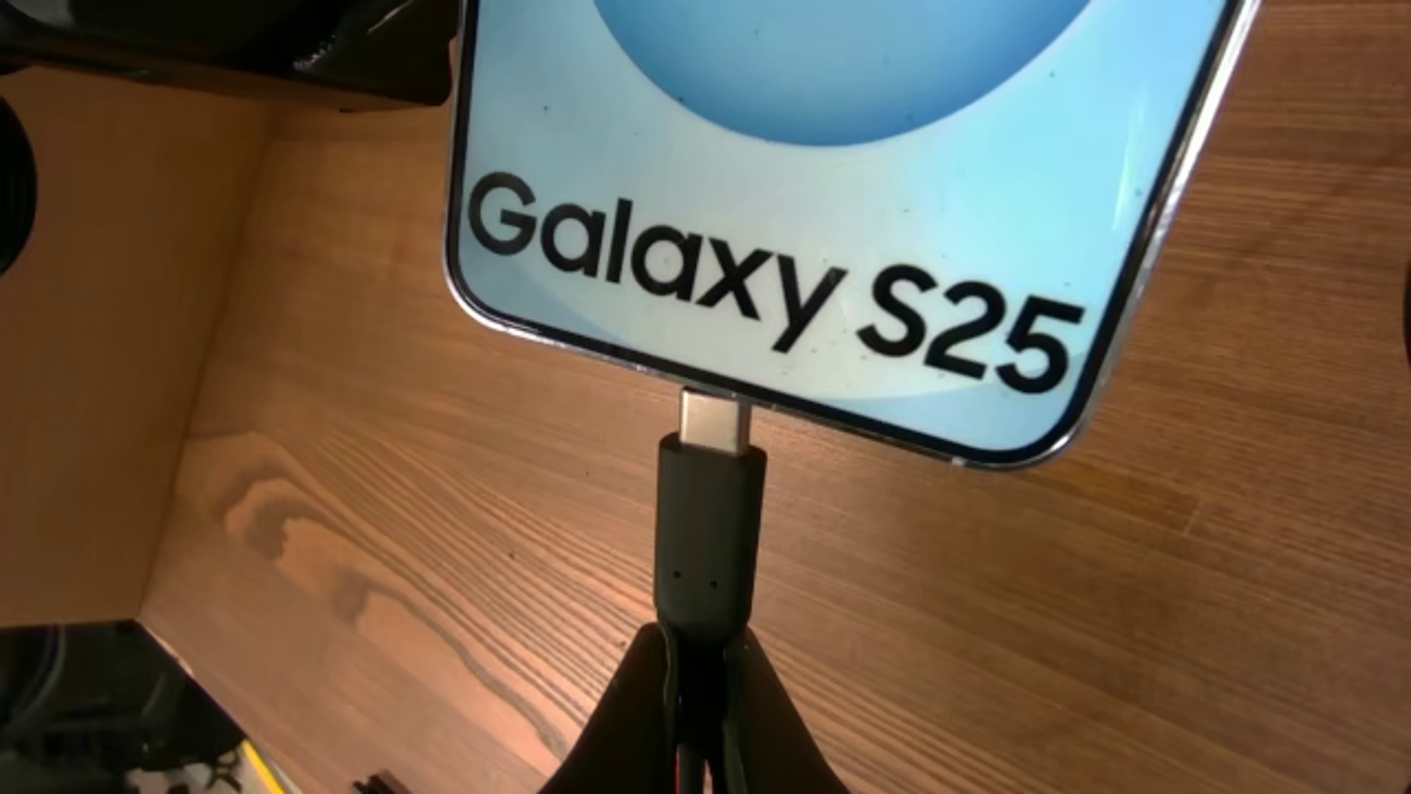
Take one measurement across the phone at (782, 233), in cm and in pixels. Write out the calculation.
Actual span ≈ 7.0 cm
Opposite edges: (448, 233), (1165, 233)
Span in pixels = 1165 - 448 = 717 px
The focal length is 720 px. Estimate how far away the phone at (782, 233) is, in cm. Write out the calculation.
Depth = focal length · actual span / span in pixels = 720 · 7.0 / 717 = 7.0 cm
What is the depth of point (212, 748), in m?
1.561
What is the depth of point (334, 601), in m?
0.565
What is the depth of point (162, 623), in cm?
69.3
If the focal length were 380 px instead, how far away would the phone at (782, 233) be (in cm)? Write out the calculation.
Depth = focal length · actual span / span in pixels = 380 · 7.0 / 717 = 3.7 cm
